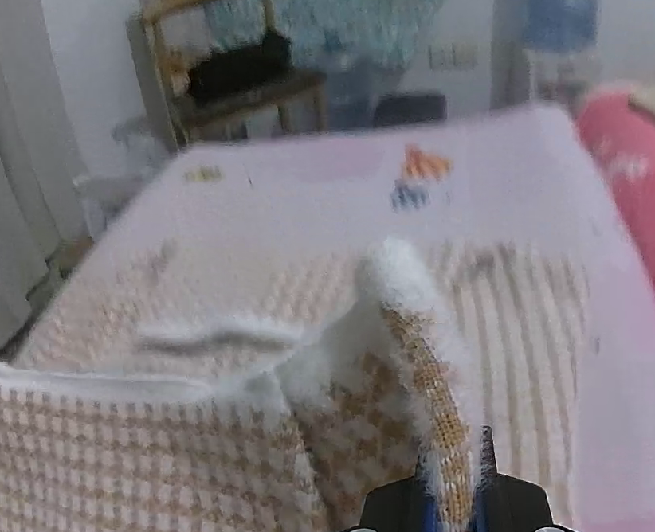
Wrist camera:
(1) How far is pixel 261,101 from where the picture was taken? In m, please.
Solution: 1.28 m.
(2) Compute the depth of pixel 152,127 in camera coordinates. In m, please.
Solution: 1.88 m.
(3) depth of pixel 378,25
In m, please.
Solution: 1.72 m.
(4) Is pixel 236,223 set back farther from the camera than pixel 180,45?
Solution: Nope.
